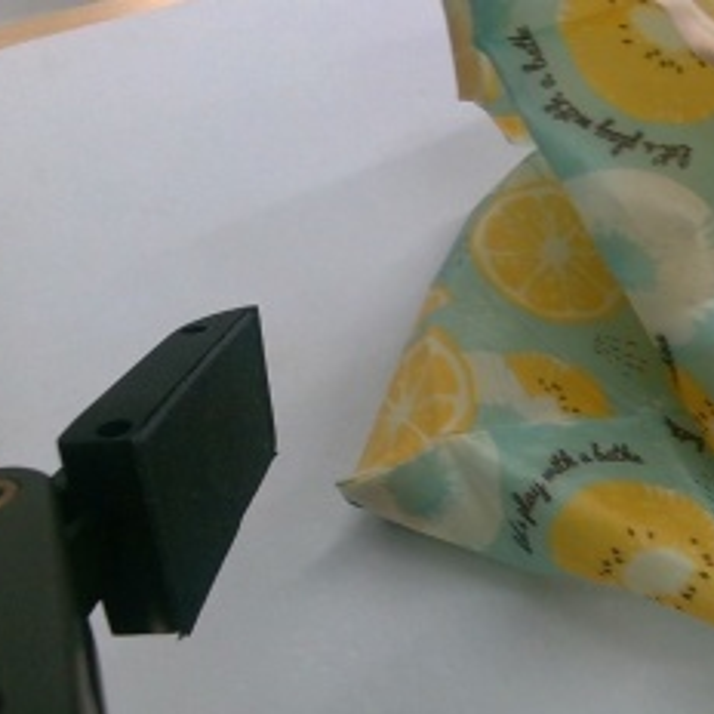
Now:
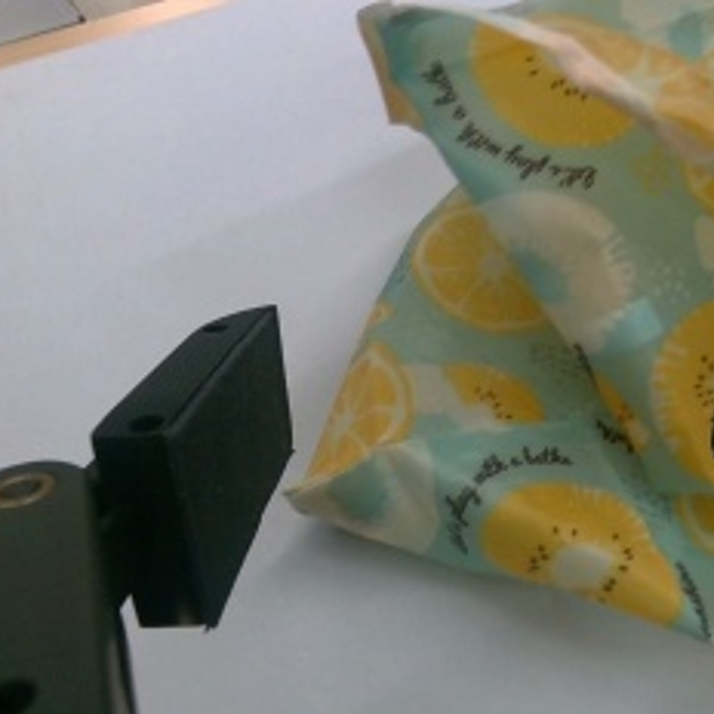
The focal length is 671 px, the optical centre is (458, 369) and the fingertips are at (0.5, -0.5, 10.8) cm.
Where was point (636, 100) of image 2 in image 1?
out of view
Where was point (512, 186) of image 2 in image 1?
[603, 162]
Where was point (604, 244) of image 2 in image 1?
[699, 228]
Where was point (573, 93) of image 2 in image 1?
[669, 65]
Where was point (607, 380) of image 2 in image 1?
[690, 373]
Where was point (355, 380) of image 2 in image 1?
[412, 367]
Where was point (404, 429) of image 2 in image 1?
[468, 420]
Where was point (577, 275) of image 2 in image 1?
[667, 260]
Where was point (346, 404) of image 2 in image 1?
[402, 393]
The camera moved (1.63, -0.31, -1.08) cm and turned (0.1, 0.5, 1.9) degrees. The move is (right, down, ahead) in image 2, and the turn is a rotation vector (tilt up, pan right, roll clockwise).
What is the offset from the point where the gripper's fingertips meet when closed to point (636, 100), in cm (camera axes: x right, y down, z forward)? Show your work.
Same point in image 1: out of view, so can't triangulate
Estimated depth ≈ 13.9 cm
Right of the camera = (x - centre x) · depth / focal length = (636 - 458) · 13.9 / 671 = 3.7 cm
Down from the camera = (y - centre y) · depth / focal length = (100 - 369) · 13.9 / 671 = -5.6 cm
Offset = (right, down, depth) - fingertips = (3.7, -5.6, 13.9) - (0.5, -0.5, 10.8) = (3.2, -5.1, 3.1) cm
Is that point where the fingertips would close? no
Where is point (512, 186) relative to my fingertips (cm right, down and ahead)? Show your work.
Same point in image 1: (603, 162)
Lens distortion: small
Without the rotation = (603, 162) rotated by (-0.1, -0.5, -1.9) degrees = (590, 159)
Shift in x = 590 - 512 = 78 px
Pixels from centre = 590 - 458 = 132 px
Depth = (focal length · move right - pixels from centre · move ahead) / shift = (671 · 1.63 - 132 · (-1.08)) / 78 = (1093.73 - (-142.56)) / 78 = 1236.29 / 78 = 15.8 cm
Right of the camera = (x - centre x) · depth / focal length = (512 - 458) · 15.8 / 671 = 1.3 cm
Down from the camera = (y - centre y) · depth / focal length = (186 - 369) · 15.8 / 671 = -4.3 cm
Offset = (right, down, depth) - fingertips = (1.3, -4.3, 15.8) - (0.5, -0.5, 10.8) = (0.8, -3.8, 5.0) cm
Is that point where the fingertips would close? no
